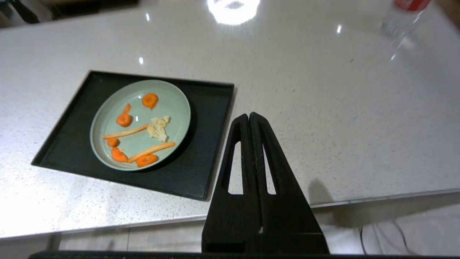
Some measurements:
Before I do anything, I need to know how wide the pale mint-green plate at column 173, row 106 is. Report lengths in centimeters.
18.5 centimeters, roughly.
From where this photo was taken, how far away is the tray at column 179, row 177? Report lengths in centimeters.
Looks like 37.4 centimeters.
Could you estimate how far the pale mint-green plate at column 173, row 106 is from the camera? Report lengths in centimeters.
Depth: 45.1 centimeters.
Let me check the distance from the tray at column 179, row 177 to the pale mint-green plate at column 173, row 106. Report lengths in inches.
Roughly 5.8 inches in a straight line.
